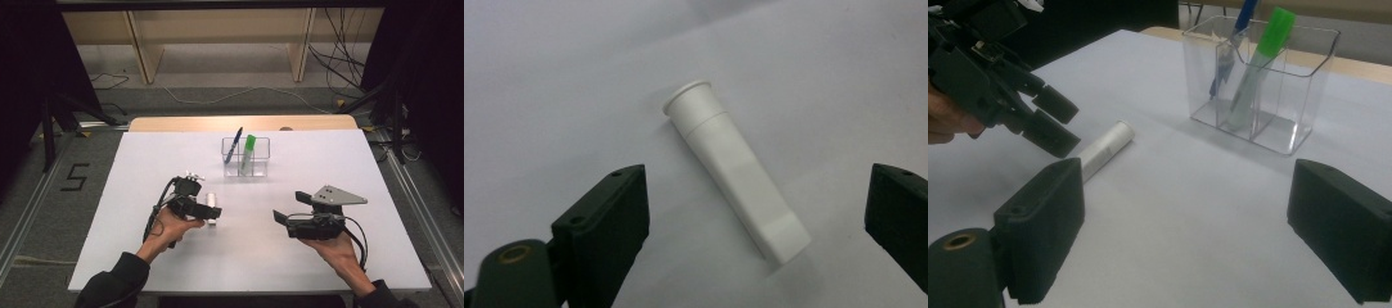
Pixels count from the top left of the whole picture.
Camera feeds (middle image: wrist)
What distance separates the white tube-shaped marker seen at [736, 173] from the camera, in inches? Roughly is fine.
5 in
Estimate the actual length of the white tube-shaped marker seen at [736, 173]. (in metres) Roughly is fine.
0.09 m
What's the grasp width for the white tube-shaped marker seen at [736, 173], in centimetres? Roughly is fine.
2 cm
